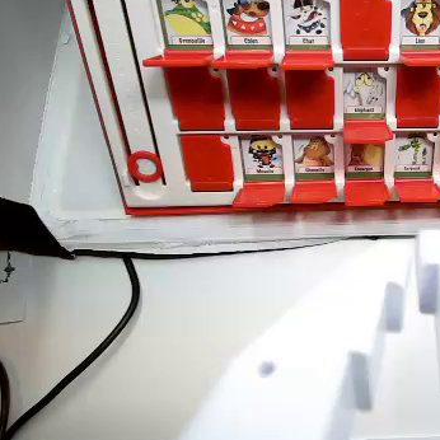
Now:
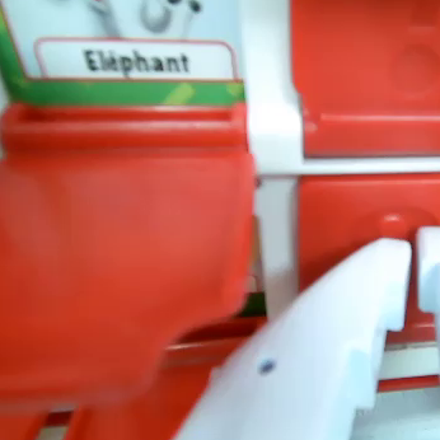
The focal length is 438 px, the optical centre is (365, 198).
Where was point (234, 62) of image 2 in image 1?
[383, 109]
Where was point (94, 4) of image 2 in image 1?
[359, 99]
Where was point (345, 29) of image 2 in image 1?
[405, 102]
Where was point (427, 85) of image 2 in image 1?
[421, 112]
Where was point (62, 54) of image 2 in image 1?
[351, 108]
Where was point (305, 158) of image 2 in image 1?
[396, 128]
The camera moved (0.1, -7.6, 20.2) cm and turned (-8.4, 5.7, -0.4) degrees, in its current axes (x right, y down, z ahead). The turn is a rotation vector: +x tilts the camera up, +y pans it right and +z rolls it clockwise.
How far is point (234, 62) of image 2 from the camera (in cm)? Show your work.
In image 1: (383, 109)
Lens distortion: small
Without the rotation = (383, 109) rotated by (8.4, -5.7, 0.4) degrees = (340, 39)
Parallax in x = 340 − 234 = 106 px
Pixels from centre = 340 − 365 = -25 px
Depth = (focal length × move right − pixels from centre × move ahead) ÷ parallax = (438 × 0.1 − (-25) × 20.2) ÷ 106 = (43.8 − (-505)) ÷ 106 = 548.8 ÷ 106 = 5.2 cm
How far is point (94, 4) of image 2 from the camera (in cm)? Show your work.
In image 1: (359, 99)
Lens distortion: small
Without the rotation = (359, 99) rotated by (8.4, -5.7, 0.4) degrees = (315, 28)
Parallax in x = 315 − 94 = 221 px
Pixels from centre = 315 − 365 = -50 px
Depth = (focal length × move right − pixels from centre × move ahead) ÷ parallax = (438 × 0.1 − (-50) × 20.2) ÷ 221 = (43.8 − (-1010)) ÷ 221 = 1053.8 ÷ 221 = 4.8 cm
